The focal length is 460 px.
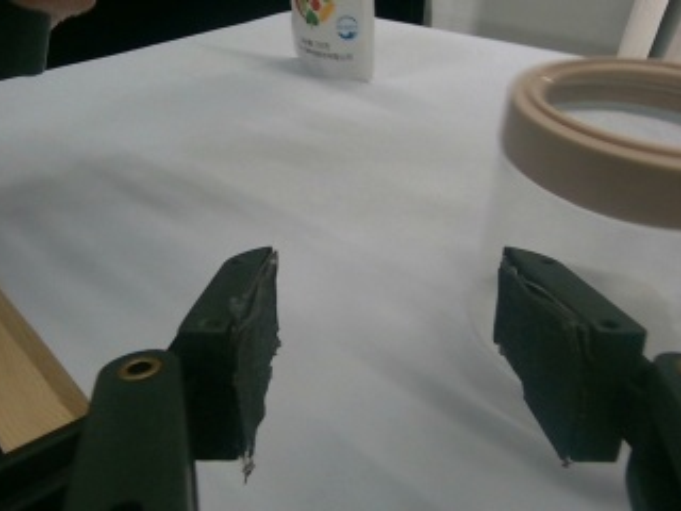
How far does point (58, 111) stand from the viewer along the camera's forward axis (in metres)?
0.363

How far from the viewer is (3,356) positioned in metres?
0.181

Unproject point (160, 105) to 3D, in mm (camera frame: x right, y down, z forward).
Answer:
(-143, -119, 369)

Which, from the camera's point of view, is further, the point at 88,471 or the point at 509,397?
the point at 509,397

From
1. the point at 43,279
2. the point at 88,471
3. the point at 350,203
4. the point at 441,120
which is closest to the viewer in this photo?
the point at 88,471

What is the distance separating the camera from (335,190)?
0.885ft

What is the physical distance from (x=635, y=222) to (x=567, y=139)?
0.026 metres

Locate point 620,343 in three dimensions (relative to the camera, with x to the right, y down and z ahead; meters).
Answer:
(0.041, 0.013, 0.067)

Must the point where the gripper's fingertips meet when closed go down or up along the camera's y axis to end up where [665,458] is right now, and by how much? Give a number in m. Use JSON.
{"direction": "down", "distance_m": 0.021}

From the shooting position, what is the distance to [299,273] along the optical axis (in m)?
0.215

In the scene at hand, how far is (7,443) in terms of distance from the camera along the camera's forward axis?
154mm

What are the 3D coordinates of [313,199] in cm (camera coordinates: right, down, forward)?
(-1.5, -3.2, 26.4)

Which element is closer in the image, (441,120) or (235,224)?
(235,224)

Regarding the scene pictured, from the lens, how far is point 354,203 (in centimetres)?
25.9

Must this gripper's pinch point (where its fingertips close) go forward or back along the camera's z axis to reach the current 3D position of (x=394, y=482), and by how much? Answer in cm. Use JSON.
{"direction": "forward", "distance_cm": 3.0}

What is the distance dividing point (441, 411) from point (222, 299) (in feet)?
0.350

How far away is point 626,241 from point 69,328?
0.667ft

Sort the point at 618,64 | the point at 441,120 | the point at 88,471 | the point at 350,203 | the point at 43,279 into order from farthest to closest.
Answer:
the point at 441,120, the point at 350,203, the point at 43,279, the point at 618,64, the point at 88,471

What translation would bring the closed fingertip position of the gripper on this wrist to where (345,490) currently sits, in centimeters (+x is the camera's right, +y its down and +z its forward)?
(-0.9, 6.5, 2.8)

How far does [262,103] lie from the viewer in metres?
0.369

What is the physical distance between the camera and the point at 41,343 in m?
0.186

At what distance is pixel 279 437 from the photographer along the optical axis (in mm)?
154

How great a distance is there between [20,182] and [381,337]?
245mm

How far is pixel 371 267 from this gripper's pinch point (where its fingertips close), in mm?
106

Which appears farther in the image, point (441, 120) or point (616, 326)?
point (441, 120)

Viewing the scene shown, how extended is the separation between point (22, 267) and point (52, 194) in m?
0.066

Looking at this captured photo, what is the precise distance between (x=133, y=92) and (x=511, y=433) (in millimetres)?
384
